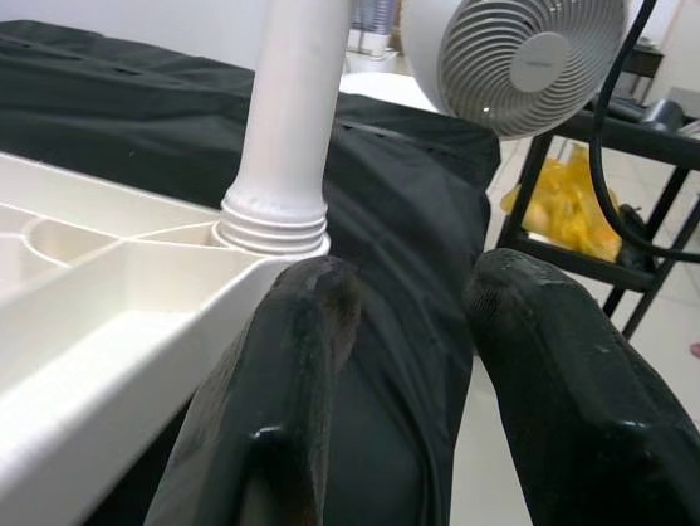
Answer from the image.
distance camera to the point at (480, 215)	39.1 centimeters
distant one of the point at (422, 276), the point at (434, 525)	the point at (422, 276)
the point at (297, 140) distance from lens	24.3 centimeters
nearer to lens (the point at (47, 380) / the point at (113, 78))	the point at (47, 380)
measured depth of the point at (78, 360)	19.9 centimeters
